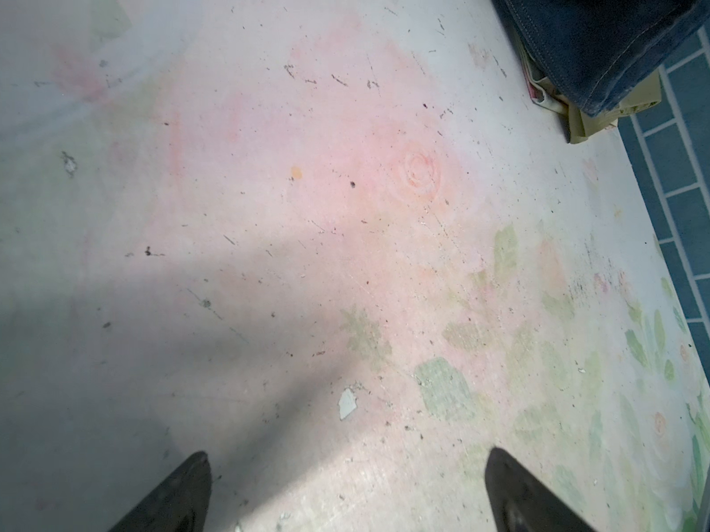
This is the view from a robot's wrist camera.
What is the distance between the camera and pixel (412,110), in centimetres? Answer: The range from the camera to pixel (412,110) is 20.9 centimetres.
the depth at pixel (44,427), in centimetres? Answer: The distance from the camera to pixel (44,427) is 8.3 centimetres.
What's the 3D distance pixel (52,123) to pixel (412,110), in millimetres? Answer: The real-world distance between pixel (52,123) and pixel (412,110) is approximately 184 millimetres.
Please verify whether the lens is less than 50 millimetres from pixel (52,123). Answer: nope
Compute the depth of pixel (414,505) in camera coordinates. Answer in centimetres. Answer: From where the picture was taken, pixel (414,505) is about 14.4 centimetres away.
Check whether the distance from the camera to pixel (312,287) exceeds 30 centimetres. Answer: nope
